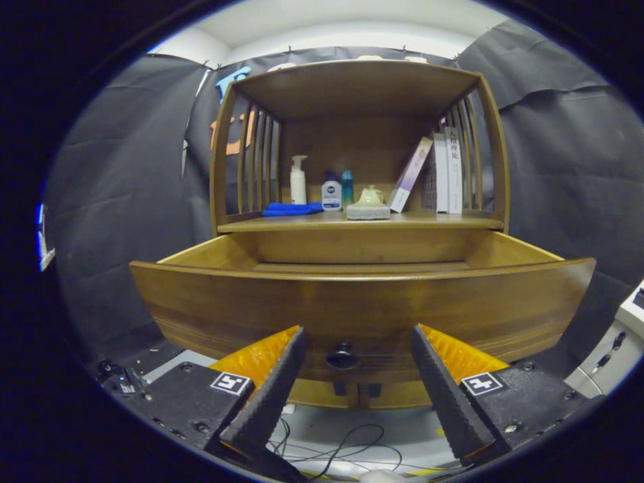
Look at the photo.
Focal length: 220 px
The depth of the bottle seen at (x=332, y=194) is 64.1 cm.
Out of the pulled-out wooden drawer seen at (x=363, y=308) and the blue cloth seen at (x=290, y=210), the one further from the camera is the blue cloth.
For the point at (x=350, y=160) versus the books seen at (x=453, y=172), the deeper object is the point at (x=350, y=160).
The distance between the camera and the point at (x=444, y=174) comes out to 44.8 cm.
